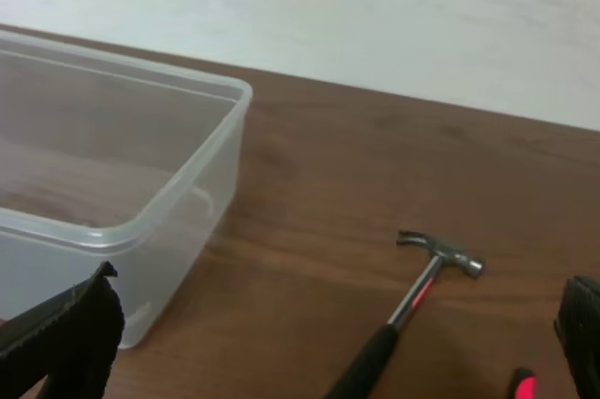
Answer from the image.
> How far would my fingertips travel in a straight line to get to the hammer? Tell me briefly.
Distance from the claw tips to the hammer is estimated at 27.6 centimetres.
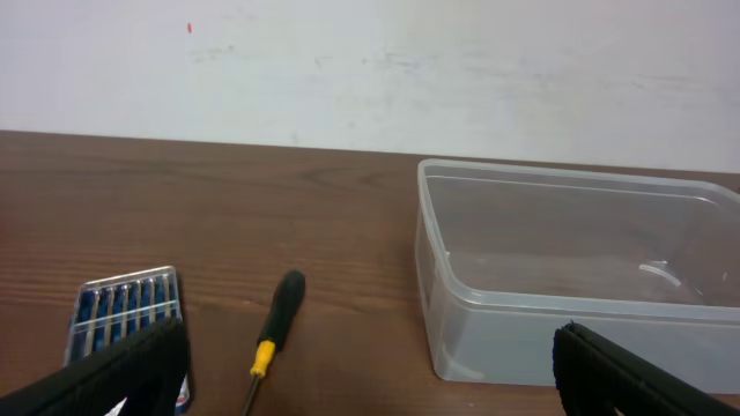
> How far would my fingertips travel in a straight line to get to the black-and-yellow screwdriver? Tell me briefly.
Distance from the claw tips to the black-and-yellow screwdriver is estimated at 25.5 centimetres.
